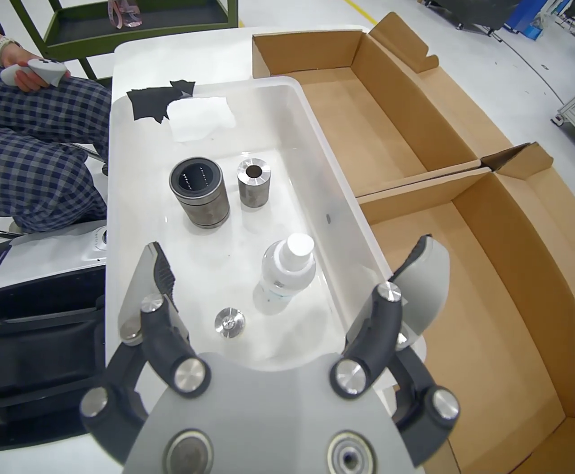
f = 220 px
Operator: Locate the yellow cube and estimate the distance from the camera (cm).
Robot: I can't answer that: there isn't a yellow cube in the photo.
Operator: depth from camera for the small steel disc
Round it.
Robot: ~23 cm
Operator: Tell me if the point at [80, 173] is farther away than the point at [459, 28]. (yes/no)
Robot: No
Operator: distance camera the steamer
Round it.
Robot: No steamer in view, so I can't say.
